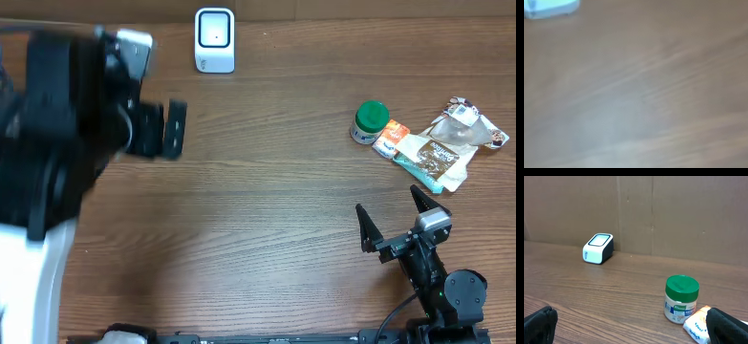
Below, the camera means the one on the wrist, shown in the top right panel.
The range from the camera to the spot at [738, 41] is 57.5 centimetres.
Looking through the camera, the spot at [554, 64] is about 51.3 centimetres away.
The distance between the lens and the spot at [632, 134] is 49.5 centimetres.
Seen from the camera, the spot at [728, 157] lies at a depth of 50.6 centimetres.
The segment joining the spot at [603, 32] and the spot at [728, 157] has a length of 25.0 centimetres.
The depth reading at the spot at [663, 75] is 53.5 centimetres.
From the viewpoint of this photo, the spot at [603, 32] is 54.5 centimetres away.
